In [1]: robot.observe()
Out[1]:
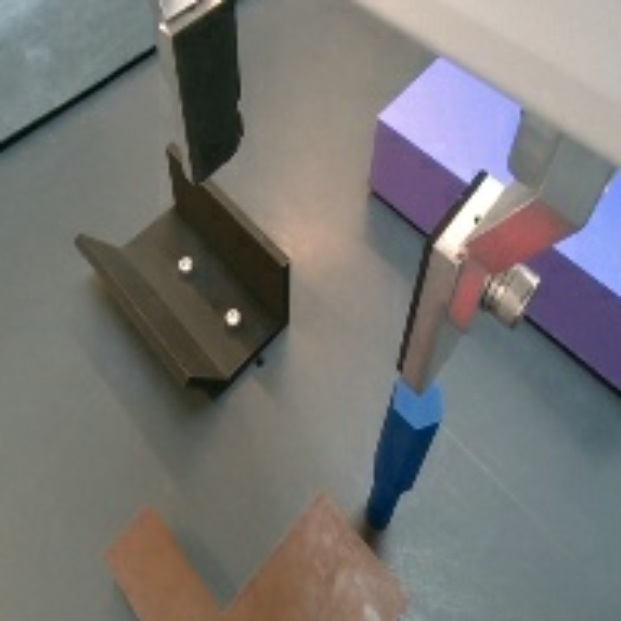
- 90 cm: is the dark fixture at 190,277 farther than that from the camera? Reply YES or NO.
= NO
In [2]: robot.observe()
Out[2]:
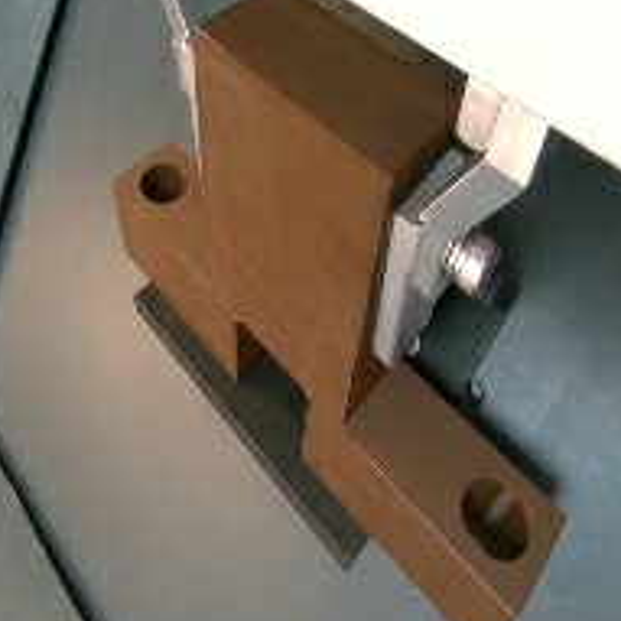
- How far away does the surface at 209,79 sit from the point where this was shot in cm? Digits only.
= 12.9
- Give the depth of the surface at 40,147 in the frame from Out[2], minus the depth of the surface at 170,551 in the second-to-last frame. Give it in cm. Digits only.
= 5.0
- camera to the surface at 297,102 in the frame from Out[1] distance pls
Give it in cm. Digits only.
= 47.1
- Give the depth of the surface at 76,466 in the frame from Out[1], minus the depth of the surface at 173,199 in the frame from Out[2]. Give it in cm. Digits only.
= 7.5
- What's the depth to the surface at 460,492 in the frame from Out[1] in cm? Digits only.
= 30.4
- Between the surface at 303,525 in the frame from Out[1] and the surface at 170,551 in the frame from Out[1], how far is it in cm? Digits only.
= 6.9
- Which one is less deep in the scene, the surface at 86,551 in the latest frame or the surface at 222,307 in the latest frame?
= surface at 222,307 in the latest frame
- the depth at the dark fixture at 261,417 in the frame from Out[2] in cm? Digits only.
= 18.9
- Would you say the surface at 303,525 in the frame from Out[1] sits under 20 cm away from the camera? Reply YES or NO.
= NO
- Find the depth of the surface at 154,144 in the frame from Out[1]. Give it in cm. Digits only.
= 43.5
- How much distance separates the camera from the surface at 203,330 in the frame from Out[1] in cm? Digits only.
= 34.0
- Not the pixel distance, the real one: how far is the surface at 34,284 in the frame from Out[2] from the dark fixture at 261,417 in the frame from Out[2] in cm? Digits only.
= 19.1
